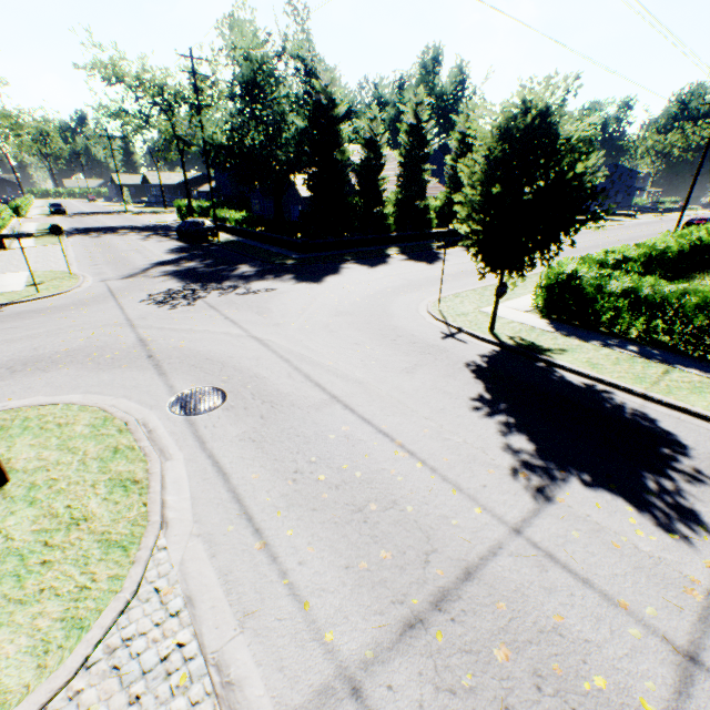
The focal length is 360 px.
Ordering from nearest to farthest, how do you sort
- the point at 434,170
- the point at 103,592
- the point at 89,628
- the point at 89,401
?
the point at 89,628 < the point at 103,592 < the point at 89,401 < the point at 434,170

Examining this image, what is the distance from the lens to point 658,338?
10625 millimetres

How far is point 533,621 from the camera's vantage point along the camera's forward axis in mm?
3688

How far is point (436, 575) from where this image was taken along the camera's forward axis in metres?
4.12

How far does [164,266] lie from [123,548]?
18782mm

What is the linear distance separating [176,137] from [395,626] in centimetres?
5220

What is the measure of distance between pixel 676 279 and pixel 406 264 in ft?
44.5

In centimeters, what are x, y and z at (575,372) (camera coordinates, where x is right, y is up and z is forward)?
(543, -42, 876)

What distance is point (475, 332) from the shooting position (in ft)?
35.9

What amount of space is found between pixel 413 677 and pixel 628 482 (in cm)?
444

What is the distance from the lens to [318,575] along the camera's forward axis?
411cm

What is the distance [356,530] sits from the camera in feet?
15.3

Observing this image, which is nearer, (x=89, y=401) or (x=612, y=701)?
(x=612, y=701)

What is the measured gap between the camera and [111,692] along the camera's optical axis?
311 centimetres

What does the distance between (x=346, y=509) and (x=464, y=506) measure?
1665mm

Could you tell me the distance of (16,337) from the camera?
1038cm

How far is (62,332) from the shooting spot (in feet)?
35.4

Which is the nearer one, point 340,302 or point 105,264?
point 340,302

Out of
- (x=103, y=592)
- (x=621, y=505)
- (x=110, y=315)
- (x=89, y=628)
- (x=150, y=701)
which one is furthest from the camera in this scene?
(x=110, y=315)

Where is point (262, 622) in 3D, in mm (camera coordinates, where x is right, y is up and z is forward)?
(-952, -2753, 3648)

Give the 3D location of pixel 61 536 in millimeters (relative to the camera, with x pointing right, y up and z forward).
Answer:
(-3665, -2265, 4434)

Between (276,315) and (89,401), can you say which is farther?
(276,315)

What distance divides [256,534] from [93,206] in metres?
93.1
